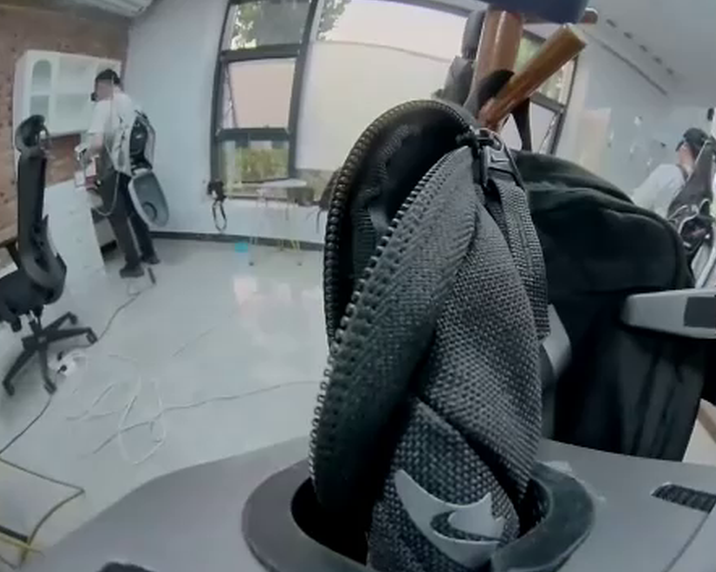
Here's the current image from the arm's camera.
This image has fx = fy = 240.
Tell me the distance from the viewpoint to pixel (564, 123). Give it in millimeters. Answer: Depth: 1704 millimeters.
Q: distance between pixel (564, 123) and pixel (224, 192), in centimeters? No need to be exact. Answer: ~350 centimeters
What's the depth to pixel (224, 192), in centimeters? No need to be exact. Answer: It's roughly 235 centimeters from the lens.
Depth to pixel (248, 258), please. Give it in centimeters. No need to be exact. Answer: Around 213 centimeters.
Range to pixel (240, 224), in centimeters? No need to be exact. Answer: Maybe 232 centimeters.
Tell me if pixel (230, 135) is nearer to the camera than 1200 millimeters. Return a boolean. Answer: False
